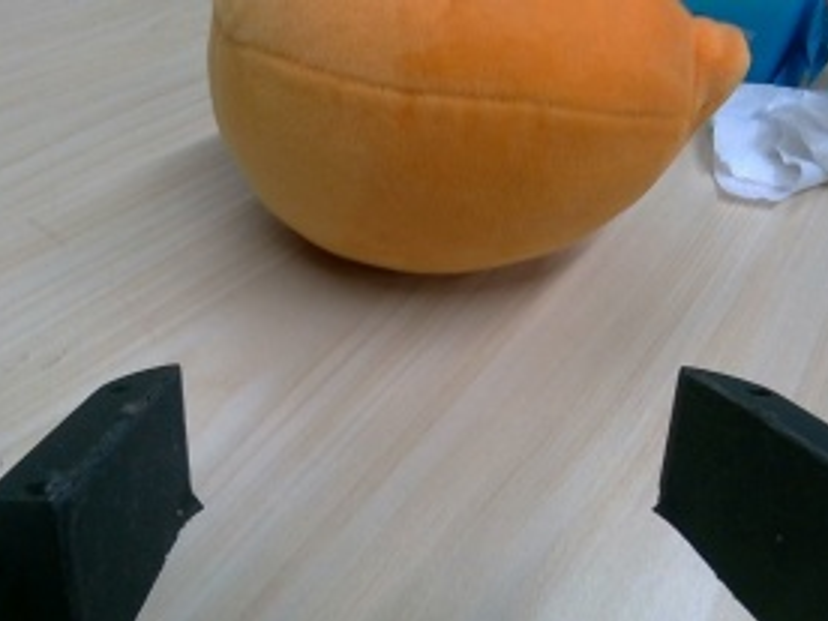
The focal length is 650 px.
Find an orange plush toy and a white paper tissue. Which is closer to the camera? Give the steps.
Orange plush toy: at (451, 127), depth ≈ 14.9 cm
White paper tissue: at (796, 136), depth ≈ 28.3 cm
Comparison: 14.9 < 28.3
Closer: orange plush toy
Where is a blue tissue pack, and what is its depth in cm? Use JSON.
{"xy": [790, 28], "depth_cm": 30.5}
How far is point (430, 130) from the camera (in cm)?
15.0
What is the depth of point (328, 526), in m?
0.160
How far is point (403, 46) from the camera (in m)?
0.142
